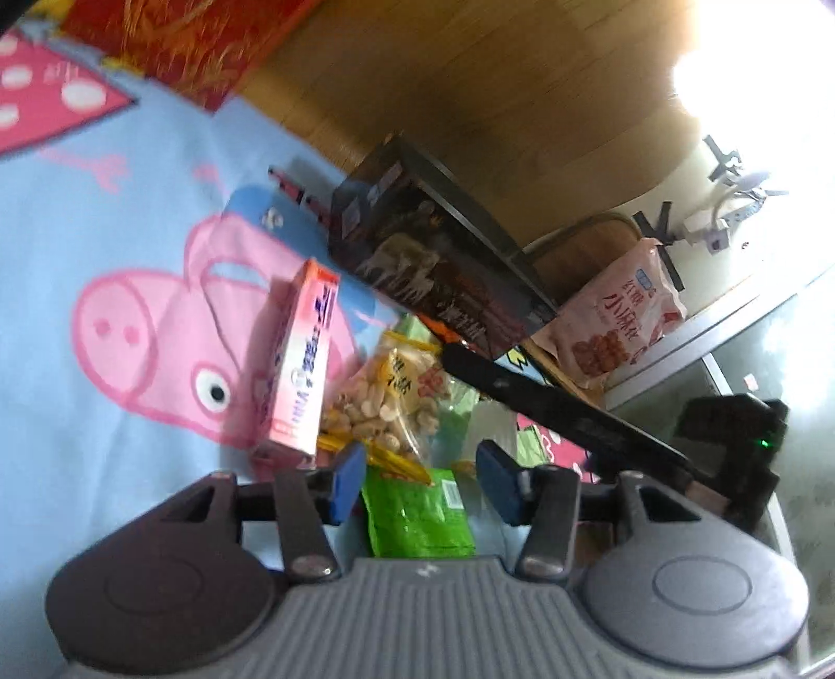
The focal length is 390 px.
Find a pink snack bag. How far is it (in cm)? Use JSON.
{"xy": [616, 319], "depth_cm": 49.5}
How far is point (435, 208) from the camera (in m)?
0.24
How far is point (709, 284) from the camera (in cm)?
60.3
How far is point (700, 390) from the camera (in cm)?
61.8
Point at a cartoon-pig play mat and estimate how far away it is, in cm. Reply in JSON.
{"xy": [131, 220], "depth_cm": 13.9}
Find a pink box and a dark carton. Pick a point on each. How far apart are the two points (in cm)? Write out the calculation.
Pink box: pixel (303, 366), depth: about 16.1 cm
Dark carton: pixel (444, 277), depth: about 28.3 cm
Offset in the image plane: about 9.1 cm
Depth offset = 28.3 - 16.1 = 12.2 cm
Distance = sqrt(offset in the image plane^2 + depth offset^2) = sqrt(9.1^2 + 12.2^2) = 15.2 cm
